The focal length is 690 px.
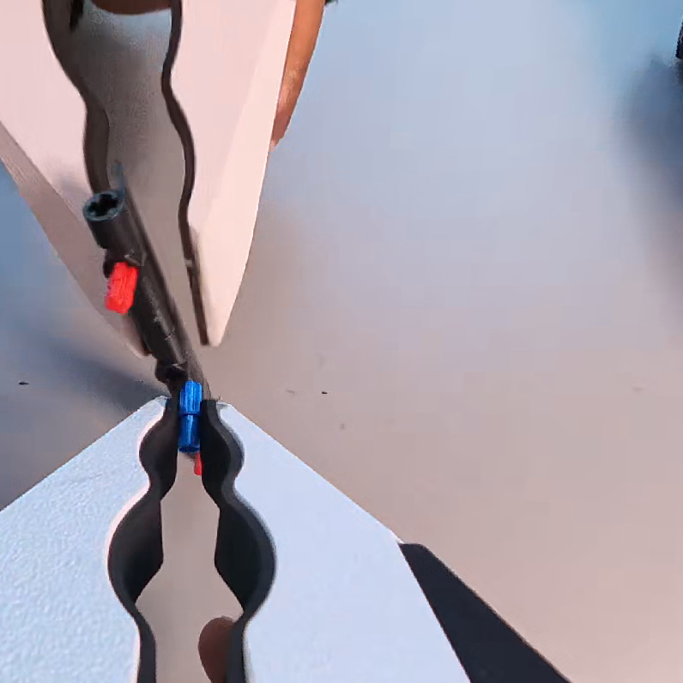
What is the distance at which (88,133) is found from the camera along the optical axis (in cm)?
13.3

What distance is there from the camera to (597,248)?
23.0cm

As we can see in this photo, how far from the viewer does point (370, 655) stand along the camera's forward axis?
2.94 inches

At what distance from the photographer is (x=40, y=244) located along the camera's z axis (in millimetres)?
208

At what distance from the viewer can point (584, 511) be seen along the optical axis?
7.65 inches

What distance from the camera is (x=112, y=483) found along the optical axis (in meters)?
0.099

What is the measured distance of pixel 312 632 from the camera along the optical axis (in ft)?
0.252

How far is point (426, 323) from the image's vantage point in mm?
213
